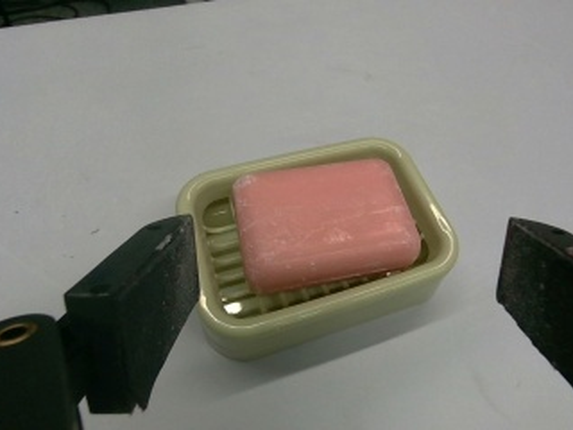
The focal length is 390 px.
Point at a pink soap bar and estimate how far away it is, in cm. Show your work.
Position in the image: (324, 219)
Edge pixels: (240, 236), (407, 209)
Apparent size = sqrt((407 - 240)^2 + (236 - 209)^2) = 169 px
Physical size: about 7.3 cm
Distance from the camera = focal length * physical size / apparent size = 390 * 7.3 / 169 = 16.8 cm
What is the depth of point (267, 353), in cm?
17.5
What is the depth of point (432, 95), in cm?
27.8
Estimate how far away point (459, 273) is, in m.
0.208
